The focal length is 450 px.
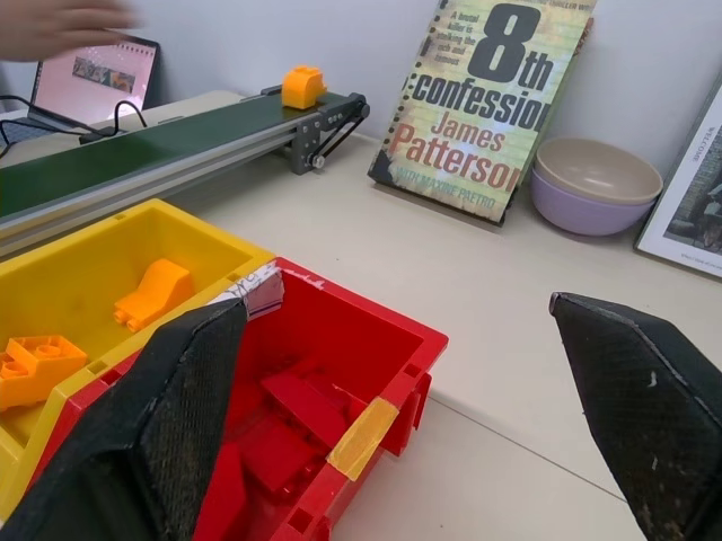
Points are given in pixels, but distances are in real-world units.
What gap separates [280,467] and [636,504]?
192 millimetres

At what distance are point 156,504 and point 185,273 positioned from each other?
0.287 m

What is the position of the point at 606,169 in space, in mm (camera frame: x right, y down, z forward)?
(311, -124, 543)

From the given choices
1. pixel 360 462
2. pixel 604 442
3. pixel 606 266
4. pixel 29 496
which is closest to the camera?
pixel 29 496

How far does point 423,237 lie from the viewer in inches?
19.11

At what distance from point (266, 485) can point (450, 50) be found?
0.504 metres

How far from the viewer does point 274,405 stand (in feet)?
0.848

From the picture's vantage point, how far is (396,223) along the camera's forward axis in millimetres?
503

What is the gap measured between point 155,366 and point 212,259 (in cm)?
25.2

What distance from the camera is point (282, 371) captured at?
10.80 inches

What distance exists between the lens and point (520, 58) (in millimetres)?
493

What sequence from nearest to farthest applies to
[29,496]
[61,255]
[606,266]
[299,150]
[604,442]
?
[29,496]
[604,442]
[61,255]
[606,266]
[299,150]

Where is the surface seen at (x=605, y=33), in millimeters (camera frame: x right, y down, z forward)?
(291, -275, 508)

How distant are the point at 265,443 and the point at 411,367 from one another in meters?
0.091

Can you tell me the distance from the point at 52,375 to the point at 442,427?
24.1 cm

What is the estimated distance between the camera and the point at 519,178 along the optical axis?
0.494 meters

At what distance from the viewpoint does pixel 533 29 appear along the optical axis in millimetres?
488

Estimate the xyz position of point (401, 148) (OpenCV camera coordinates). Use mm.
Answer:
(56, -148, 540)

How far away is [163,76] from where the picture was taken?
0.933 metres

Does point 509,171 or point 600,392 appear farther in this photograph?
point 509,171

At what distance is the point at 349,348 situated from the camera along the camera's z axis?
0.886 feet

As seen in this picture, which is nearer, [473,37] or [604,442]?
[604,442]
